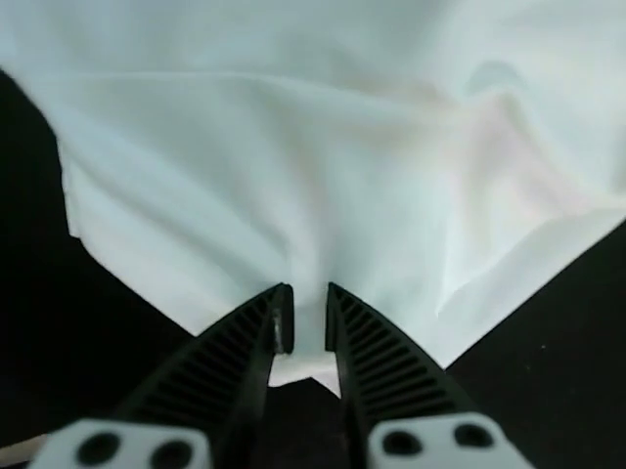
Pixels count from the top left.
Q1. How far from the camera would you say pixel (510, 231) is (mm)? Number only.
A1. 139

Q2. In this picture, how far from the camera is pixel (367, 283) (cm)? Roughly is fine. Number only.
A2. 14

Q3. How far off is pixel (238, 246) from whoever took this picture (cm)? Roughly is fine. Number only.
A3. 14

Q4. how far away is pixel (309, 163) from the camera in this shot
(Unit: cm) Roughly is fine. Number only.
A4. 13

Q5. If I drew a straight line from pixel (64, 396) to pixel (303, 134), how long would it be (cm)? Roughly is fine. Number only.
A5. 14

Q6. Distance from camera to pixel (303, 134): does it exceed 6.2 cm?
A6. Yes.

